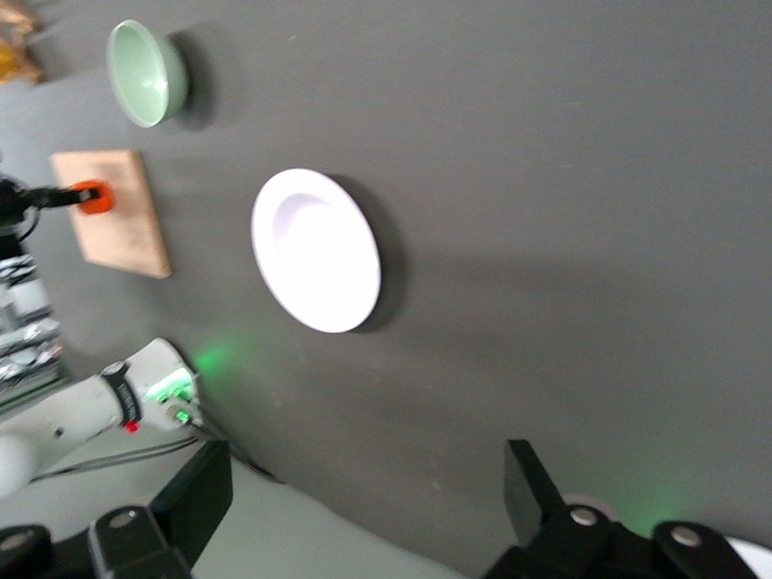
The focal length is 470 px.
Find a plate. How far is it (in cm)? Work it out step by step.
Position in the image: (315, 247)
Edges: (277, 175), (353, 327)
Apparent size = √((353 - 277)² + (327 - 175)²) = 170 px
Physical size ≈ 21.5 cm
Distance from the camera = focal length × physical size / apparent size = 470 × 21.5 / 170 = 59.4 cm
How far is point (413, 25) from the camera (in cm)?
45.1
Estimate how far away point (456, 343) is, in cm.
55.8
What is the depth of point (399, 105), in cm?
49.0
